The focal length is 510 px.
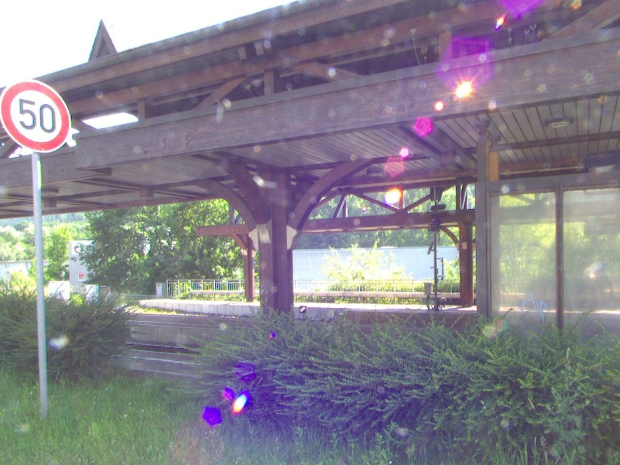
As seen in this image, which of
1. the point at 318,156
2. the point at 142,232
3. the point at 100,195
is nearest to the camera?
the point at 318,156

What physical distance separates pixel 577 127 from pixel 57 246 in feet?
233

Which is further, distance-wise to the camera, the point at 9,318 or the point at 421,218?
the point at 421,218

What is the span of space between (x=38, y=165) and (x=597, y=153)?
7443 millimetres

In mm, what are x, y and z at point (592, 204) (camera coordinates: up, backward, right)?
(215, -4187, 2320)

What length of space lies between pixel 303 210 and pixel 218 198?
292 cm

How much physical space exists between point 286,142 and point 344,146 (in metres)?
0.84

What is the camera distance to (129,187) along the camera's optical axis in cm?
830

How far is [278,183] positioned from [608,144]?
161 inches

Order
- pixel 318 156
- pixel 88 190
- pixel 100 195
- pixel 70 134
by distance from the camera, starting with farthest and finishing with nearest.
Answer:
1. pixel 100 195
2. pixel 88 190
3. pixel 318 156
4. pixel 70 134

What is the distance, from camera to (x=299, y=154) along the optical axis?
612 cm

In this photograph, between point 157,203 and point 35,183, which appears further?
point 157,203

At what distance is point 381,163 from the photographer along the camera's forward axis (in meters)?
6.82

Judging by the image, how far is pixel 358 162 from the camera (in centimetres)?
667

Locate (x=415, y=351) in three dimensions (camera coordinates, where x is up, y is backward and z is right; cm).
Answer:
(-261, -1146, 241)

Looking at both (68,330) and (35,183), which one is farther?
(35,183)

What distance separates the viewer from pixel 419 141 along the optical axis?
5318 millimetres

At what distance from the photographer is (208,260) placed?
96.9 feet

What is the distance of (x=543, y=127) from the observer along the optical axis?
4.94 meters

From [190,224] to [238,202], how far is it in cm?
2622

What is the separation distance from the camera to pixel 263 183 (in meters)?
7.28

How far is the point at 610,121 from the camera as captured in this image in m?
4.81

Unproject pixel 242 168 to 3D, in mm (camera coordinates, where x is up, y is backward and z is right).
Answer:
(776, -6575, -869)
